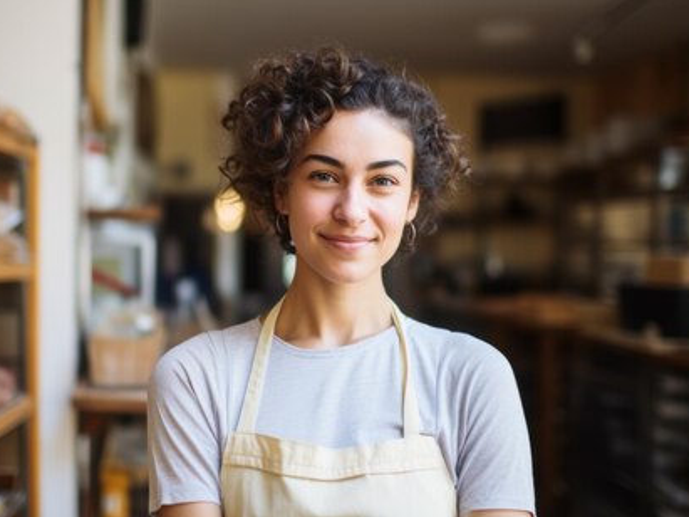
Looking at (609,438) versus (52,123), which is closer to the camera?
(52,123)

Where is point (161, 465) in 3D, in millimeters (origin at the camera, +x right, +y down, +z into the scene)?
(-270, 306, 1119)

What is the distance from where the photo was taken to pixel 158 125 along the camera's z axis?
22.0 feet

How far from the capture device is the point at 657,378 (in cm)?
319

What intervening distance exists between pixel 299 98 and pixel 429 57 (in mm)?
5457

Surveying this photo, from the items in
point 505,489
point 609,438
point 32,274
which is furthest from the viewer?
point 609,438

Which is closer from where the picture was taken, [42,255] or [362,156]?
[362,156]

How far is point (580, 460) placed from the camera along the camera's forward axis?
13.0 feet

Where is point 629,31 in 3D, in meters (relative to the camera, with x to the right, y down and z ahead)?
(1.95, -1.56, 5.40)

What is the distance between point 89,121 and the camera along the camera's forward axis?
2.68 m

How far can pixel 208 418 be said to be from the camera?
1.15 meters

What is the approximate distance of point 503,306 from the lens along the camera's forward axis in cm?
532

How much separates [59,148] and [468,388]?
164cm

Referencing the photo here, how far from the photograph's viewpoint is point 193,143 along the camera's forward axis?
6.89 meters

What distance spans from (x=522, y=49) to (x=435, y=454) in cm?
542

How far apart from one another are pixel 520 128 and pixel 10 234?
571cm

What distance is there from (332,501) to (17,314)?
54.0 inches

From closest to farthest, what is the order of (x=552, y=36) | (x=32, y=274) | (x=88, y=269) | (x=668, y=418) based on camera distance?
(x=32, y=274), (x=88, y=269), (x=668, y=418), (x=552, y=36)

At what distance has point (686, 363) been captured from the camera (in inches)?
115

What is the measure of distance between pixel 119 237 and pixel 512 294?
4602 millimetres

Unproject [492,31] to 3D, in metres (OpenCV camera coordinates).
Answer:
(1.03, -1.60, 5.47)

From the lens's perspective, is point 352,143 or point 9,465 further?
point 9,465

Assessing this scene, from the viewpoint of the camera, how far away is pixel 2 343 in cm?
228
